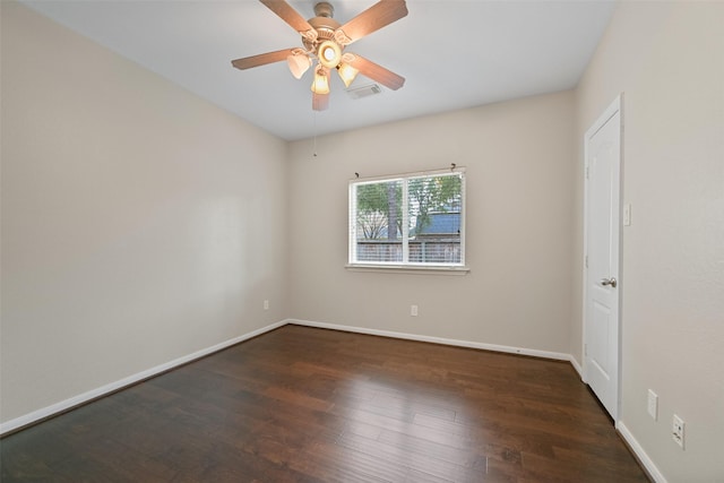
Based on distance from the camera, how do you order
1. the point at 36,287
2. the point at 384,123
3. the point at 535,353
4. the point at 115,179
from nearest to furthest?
1. the point at 36,287
2. the point at 115,179
3. the point at 535,353
4. the point at 384,123

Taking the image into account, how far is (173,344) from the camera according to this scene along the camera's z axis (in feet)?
8.88

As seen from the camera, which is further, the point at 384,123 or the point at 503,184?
the point at 384,123

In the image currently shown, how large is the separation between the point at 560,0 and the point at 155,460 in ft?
11.9

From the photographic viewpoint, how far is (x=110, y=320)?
225 cm

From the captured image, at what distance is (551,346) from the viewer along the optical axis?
9.27 feet

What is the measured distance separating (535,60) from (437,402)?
287 cm

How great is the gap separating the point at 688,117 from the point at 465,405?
6.74 ft

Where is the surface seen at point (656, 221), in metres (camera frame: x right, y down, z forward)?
(1.47, -0.10, 1.38)

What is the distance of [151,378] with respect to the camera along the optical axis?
2486 millimetres

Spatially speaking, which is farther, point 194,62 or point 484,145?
point 484,145

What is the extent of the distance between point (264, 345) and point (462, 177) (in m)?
3.06

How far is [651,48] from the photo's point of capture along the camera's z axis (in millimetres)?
1433

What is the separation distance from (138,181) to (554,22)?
137 inches

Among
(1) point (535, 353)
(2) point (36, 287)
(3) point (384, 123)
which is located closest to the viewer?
(2) point (36, 287)

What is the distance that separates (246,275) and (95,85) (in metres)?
2.23

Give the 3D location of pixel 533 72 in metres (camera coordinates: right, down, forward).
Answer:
(1.53, -1.51, 2.47)

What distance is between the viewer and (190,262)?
113 inches

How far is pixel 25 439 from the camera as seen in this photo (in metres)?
1.70

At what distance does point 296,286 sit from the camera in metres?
4.18

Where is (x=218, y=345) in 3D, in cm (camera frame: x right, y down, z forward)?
(-164, 119, 316)

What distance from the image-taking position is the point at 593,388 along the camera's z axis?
2176 mm

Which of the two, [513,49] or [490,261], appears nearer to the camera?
[513,49]
